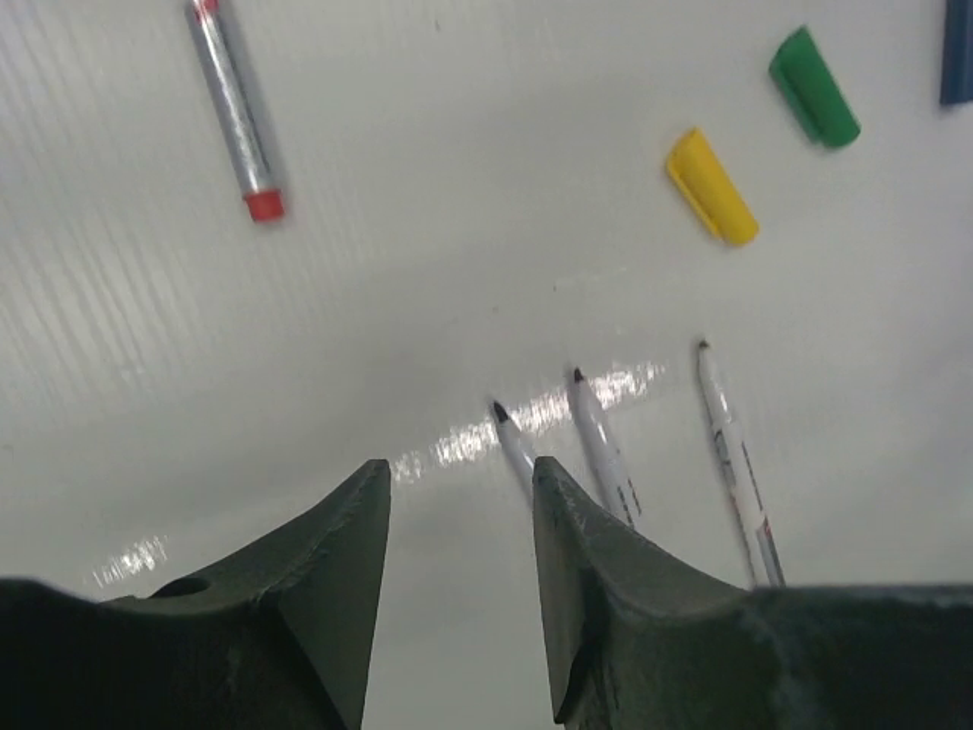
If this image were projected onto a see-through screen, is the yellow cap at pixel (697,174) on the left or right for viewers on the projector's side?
right
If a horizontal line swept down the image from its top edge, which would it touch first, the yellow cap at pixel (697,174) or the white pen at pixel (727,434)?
the yellow cap
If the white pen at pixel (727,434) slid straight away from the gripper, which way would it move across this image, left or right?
right
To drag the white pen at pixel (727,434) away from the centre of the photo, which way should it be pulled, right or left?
right
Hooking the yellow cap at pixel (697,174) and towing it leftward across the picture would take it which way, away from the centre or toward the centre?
toward the centre
